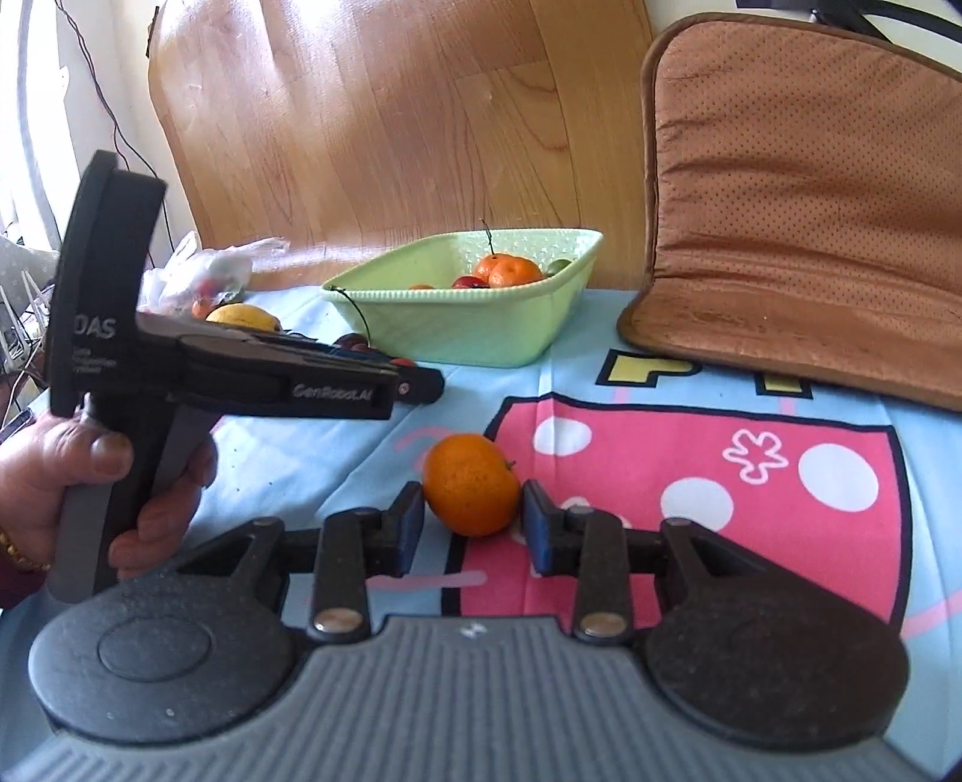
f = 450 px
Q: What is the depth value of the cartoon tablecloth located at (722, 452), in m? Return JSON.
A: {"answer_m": 0.169}
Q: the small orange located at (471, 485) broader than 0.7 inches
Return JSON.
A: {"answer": true}
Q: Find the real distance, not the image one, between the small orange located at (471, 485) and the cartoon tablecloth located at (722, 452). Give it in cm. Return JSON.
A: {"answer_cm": 11.3}
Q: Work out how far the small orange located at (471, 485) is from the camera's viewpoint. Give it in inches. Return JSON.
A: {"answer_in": 5.3}
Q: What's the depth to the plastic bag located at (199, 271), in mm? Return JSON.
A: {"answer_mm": 499}
